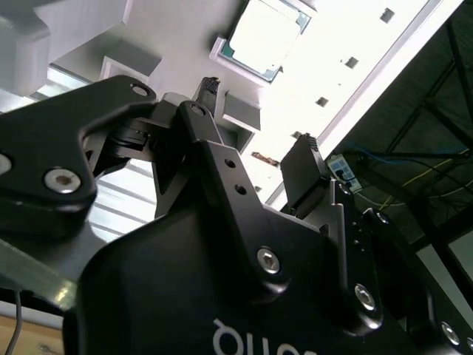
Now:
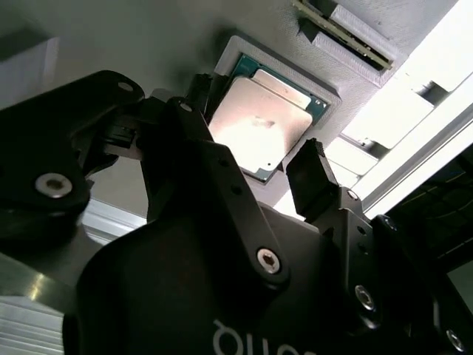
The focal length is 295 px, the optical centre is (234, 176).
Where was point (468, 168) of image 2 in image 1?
[467, 140]
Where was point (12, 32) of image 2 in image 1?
out of view
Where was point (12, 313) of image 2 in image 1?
hidden
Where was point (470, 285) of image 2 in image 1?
[471, 254]
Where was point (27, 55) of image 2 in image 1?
out of view
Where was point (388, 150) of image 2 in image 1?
[358, 61]
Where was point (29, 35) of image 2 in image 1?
out of view
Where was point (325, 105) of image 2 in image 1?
[308, 18]
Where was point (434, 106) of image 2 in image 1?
[387, 24]
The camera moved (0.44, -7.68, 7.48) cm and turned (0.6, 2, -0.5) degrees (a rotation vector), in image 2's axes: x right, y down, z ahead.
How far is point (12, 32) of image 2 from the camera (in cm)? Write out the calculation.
In image 1: out of view, so can't triangulate
Depth ~ 13.0 cm
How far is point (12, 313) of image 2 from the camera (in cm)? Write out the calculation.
In image 1: hidden, so can't triangulate
Depth ~ 30.6 cm
